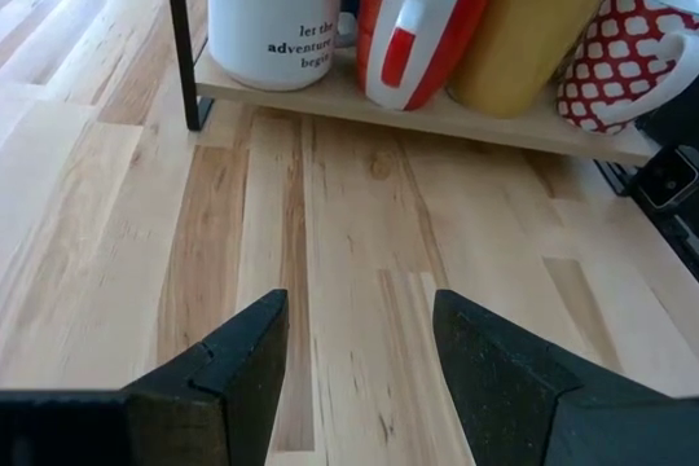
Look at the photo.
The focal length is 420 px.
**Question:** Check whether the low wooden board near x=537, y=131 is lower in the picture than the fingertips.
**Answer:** nope

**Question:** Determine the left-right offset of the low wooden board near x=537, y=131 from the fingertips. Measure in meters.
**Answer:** 0.170 m right

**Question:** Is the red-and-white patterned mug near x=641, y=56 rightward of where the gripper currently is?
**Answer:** yep

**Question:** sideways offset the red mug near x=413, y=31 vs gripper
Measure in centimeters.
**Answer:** 4.4 cm right

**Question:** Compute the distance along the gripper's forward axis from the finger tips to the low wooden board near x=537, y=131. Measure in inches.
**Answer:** 10.8 in

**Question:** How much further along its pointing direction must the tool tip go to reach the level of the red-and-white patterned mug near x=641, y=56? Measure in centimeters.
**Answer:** 24.2 cm

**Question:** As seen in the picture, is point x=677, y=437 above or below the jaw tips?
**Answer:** below

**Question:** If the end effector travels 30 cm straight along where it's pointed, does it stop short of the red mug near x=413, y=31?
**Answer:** nope

